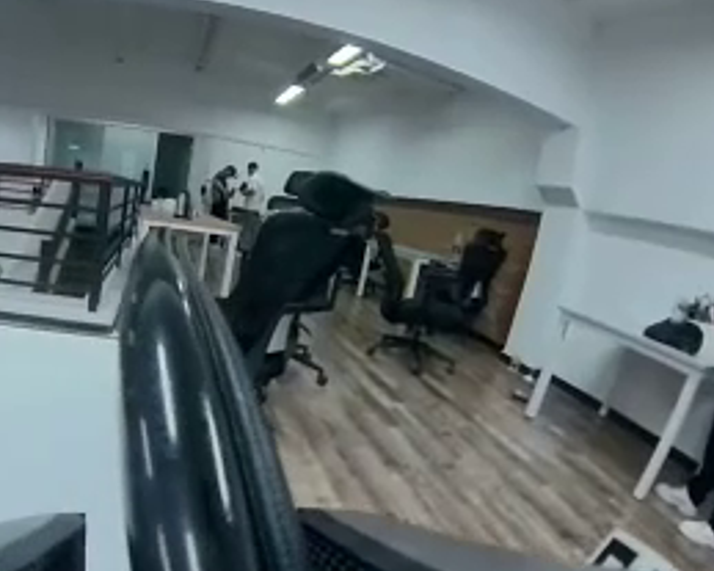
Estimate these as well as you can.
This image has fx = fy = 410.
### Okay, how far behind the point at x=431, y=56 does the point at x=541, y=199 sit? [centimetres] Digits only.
130

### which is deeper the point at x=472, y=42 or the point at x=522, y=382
point at x=522, y=382

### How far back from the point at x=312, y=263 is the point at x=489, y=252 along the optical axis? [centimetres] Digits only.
303

